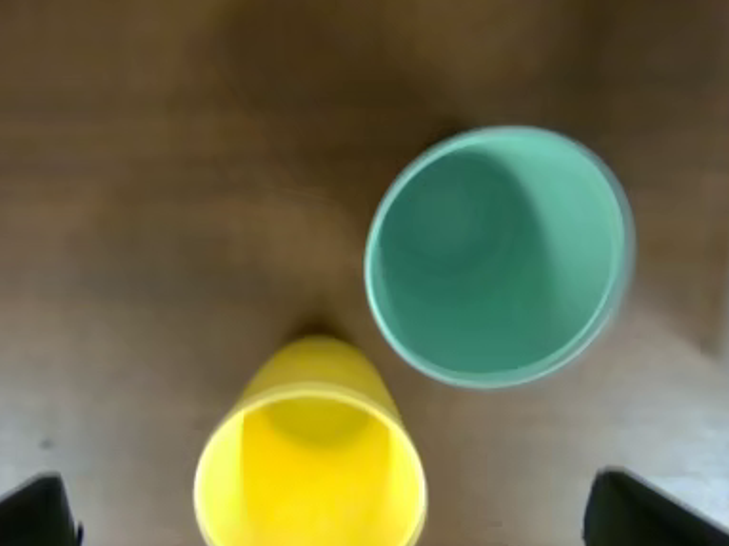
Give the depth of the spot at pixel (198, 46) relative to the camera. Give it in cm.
Maybe 25.1 centimetres.

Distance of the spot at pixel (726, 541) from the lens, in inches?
Its depth is about 2.8 inches.

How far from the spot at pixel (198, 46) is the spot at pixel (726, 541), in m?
Somewhere around 0.244 metres.

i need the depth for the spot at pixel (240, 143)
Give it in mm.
Around 260 millimetres.

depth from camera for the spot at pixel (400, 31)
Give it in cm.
Depth: 25.2 centimetres.

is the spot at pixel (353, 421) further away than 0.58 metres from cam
no

